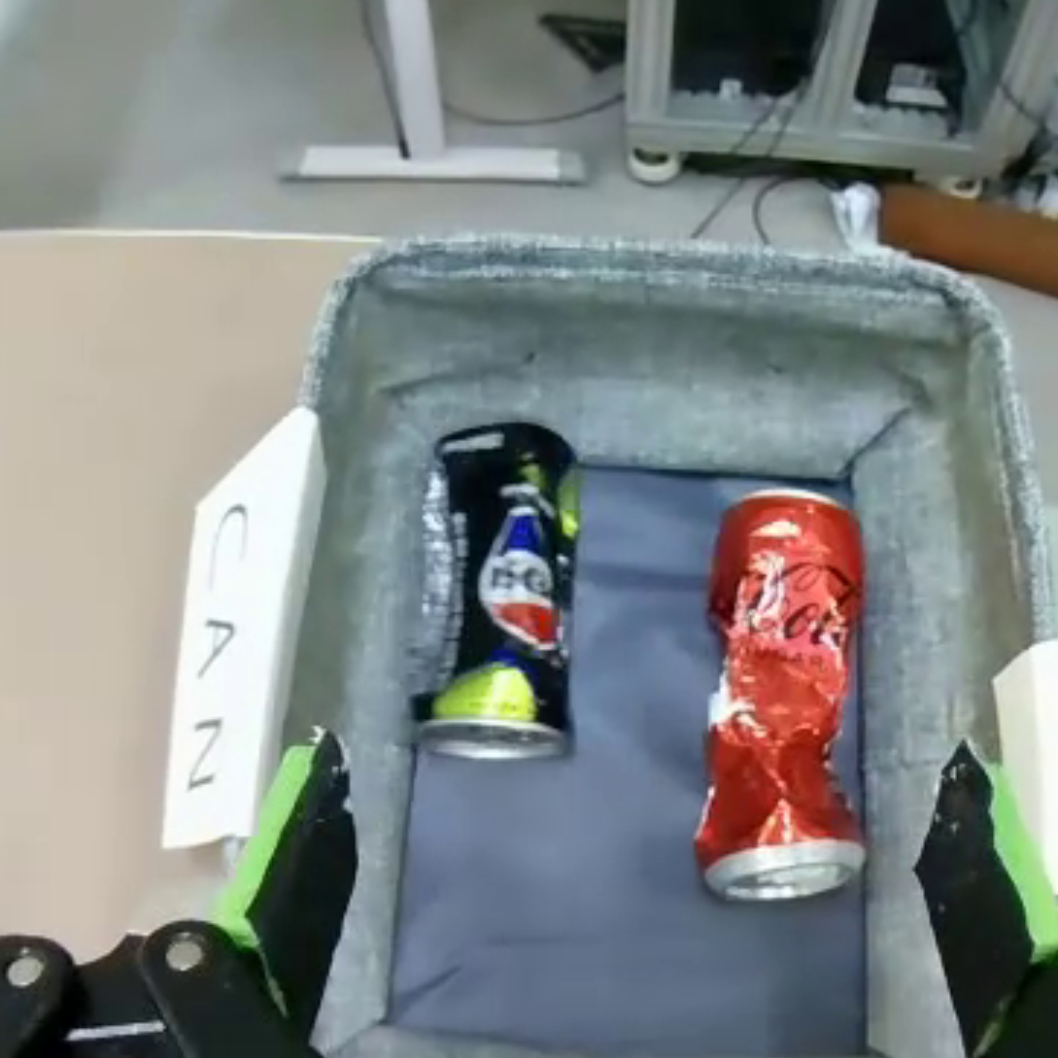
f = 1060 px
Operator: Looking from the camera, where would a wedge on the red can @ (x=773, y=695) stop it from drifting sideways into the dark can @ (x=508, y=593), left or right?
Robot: left
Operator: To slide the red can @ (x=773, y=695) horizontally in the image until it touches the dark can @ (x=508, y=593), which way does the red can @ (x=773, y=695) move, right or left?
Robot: left
